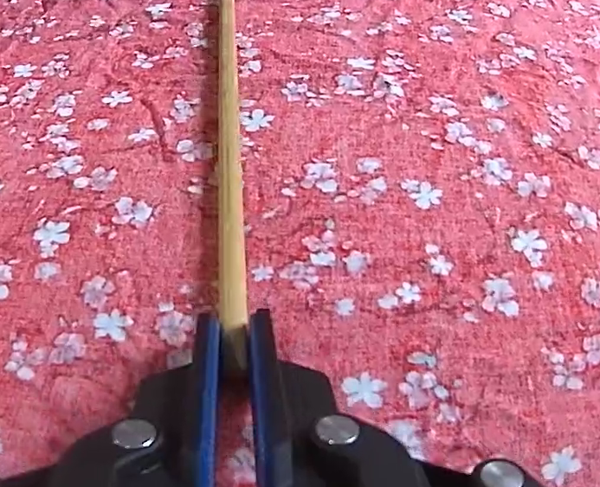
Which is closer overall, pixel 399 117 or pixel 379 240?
pixel 379 240

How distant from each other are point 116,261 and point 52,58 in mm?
112

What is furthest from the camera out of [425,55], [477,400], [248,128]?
[425,55]

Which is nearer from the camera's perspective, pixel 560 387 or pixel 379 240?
pixel 560 387

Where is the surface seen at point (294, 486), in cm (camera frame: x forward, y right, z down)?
(7.5, 0.0, 3.7)

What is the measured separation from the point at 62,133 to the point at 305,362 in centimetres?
11.5

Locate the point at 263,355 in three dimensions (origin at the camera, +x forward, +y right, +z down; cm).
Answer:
(10.4, -0.7, 2.2)

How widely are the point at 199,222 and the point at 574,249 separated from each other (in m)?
0.11

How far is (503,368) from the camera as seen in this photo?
125mm

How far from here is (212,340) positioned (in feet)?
0.36

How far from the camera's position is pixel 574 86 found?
0.637 feet

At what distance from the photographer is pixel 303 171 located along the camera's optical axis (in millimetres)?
160

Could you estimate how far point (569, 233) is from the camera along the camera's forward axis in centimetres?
14.9

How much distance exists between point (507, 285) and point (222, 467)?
8.7 cm

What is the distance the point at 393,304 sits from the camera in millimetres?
135

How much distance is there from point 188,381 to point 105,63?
5.86 inches

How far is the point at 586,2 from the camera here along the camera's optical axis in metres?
0.24

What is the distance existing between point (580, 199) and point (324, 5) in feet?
0.45

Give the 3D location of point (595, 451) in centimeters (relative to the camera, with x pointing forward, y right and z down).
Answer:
(11.1, 7.5, 5.3)

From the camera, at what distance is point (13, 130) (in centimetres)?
17.1

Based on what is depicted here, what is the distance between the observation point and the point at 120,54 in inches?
7.69

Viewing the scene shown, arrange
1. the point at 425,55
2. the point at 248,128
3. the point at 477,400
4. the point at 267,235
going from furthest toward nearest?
1. the point at 425,55
2. the point at 248,128
3. the point at 267,235
4. the point at 477,400

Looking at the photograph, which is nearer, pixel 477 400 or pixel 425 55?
pixel 477 400
